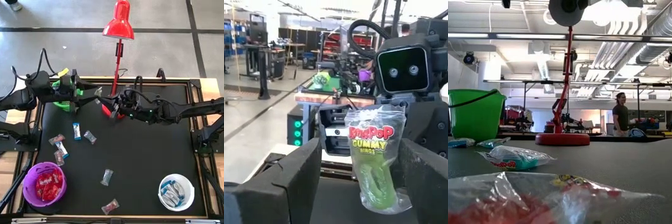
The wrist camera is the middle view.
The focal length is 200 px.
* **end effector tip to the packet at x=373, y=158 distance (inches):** 0.3
